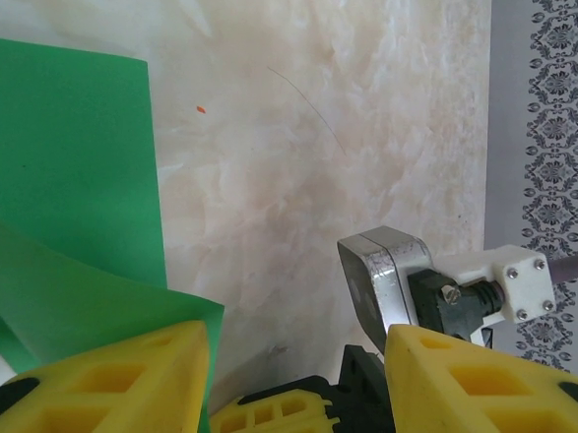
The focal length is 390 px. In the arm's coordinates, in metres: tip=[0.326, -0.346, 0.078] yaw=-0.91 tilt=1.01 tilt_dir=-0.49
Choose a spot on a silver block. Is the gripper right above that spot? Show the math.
Silver block: at (380, 279)
Where the gripper would land: (146, 291)
Gap right in the image ≈ 0.036 m
Gap up in the image ≈ 0.007 m
Image right, in the arm's axes = (cos(yaw), sin(yaw)) = (cos(-0.91), sin(-0.91)) = (0.614, -0.790)
Image up, in the arm's axes = (-sin(yaw), cos(yaw)) = (0.790, 0.614)
Move = gap right × image right + gap up × image up = 0.036 × (0.614, -0.790) + 0.007 × (0.790, 0.614) = (0.028, -0.024) m
New position = tip + move = (0.326, -0.346) + (0.028, -0.024) = (0.354, -0.370) m
Distance to move = √(0.028² + (-0.024)²) = 0.037 m
Lined up (within 0.02 m)? 0.037 ≥ 0.02, so no
